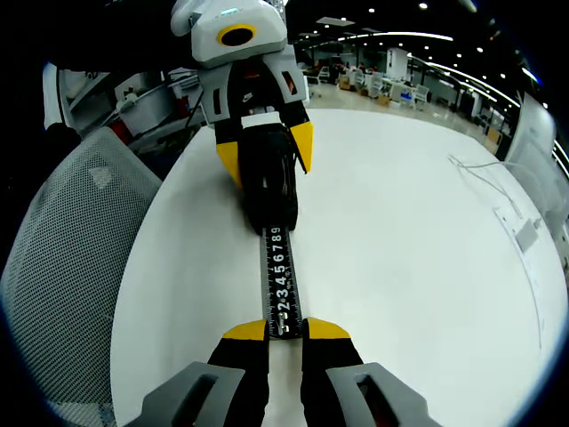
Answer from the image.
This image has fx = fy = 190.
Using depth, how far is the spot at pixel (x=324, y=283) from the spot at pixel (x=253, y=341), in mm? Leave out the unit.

82

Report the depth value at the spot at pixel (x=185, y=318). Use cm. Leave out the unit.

12.6

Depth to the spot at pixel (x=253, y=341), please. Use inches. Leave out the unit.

3.0

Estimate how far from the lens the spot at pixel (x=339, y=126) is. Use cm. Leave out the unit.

33.6

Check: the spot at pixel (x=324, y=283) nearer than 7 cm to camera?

no

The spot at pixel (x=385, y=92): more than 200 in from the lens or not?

no

